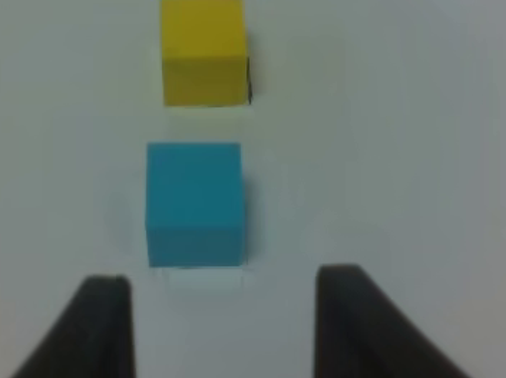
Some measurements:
To head to the sky-blue cube at (x=195, y=202), should the yellow cube at (x=202, y=46) move down or up in the image? Answer: down
Would the gripper fingertips overshoot the yellow cube at (x=202, y=46) given a forward move of 14 centimeters? (Y/N) Answer: N
